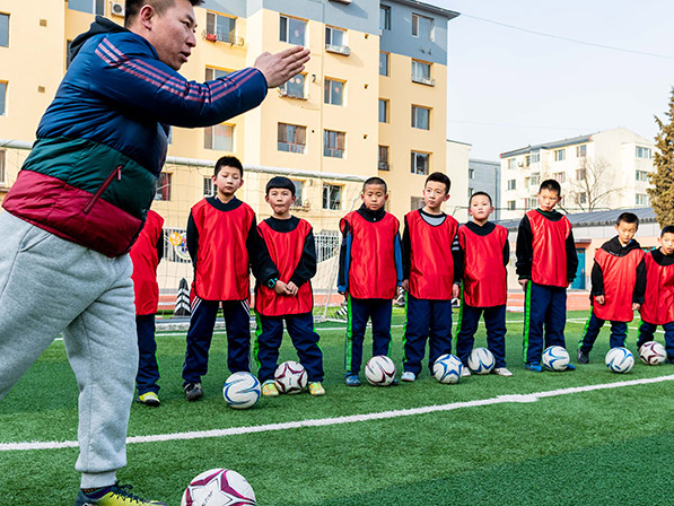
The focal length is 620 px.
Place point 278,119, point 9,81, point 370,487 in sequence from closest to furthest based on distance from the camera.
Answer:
point 370,487
point 9,81
point 278,119

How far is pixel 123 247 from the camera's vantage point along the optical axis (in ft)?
7.79

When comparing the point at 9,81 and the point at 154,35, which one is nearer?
the point at 154,35

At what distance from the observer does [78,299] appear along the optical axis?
2.28 metres

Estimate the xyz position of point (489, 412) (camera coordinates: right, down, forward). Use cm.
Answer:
(109, 115, 461)

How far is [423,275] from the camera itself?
6139mm

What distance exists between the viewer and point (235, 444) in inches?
142

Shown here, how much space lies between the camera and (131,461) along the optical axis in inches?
128

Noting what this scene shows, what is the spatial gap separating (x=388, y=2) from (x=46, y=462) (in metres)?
32.4

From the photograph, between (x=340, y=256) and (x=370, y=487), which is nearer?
(x=370, y=487)

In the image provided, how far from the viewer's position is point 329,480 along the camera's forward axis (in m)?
3.03

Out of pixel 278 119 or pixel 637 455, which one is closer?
pixel 637 455

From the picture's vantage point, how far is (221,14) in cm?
2657

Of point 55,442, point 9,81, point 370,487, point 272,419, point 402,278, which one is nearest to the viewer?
point 370,487

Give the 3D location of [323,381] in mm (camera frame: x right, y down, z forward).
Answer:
(-133, 1199, 5892)

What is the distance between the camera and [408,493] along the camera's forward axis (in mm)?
2875

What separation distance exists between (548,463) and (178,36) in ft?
9.20

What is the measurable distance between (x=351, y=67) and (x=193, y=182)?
14.3 metres

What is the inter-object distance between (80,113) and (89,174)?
0.24 m

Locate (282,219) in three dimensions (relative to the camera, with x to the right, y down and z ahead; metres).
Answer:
(-0.51, -0.32, 5.84)

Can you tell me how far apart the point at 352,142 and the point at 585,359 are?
2274 centimetres

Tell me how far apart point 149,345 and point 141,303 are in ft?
1.27

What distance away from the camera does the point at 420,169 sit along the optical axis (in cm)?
3284
